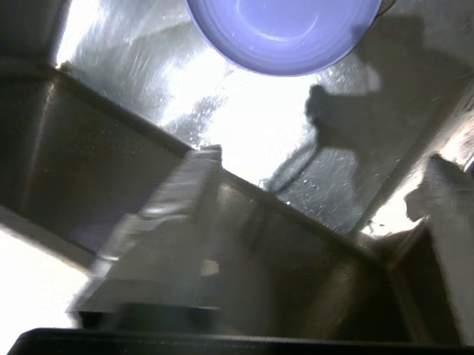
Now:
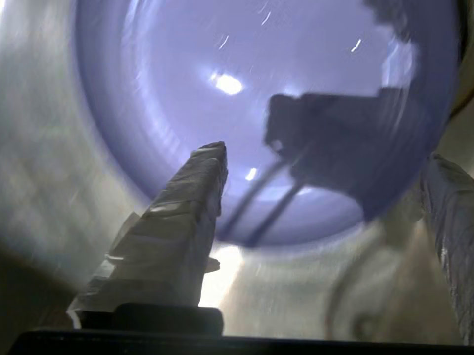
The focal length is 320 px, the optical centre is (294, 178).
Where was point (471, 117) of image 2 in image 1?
[393, 13]
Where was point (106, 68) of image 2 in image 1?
out of view
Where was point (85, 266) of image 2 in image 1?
[140, 105]
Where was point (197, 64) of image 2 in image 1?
out of view
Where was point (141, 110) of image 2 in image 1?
out of view
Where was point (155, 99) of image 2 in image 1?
out of view
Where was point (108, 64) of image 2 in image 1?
out of view
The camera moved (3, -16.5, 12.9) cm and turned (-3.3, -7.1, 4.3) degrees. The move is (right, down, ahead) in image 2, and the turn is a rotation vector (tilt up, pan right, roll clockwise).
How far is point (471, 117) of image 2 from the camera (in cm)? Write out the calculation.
Match in image 1: (393, 13)
Lens distortion: small
Without the rotation = (393, 13) rotated by (3.3, 7.1, -4.3) degrees = (428, -29)
Disparity in y = -29 - 117 = -146 px
Pixels from centre = -29 - 178 = -207 px
Depth = (focal length × move down - pixels from centre × move ahead) / disparity = (320 × (-16.5) - (-207) × 12.9) / (-146) = (-5280 - (-2670.3)) / (-146) = -2609.7 / (-146) = 17.9 cm
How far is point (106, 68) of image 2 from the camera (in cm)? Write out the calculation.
Match in image 1: out of view, so can't triangulate
Estimated depth ≈ 18.5 cm
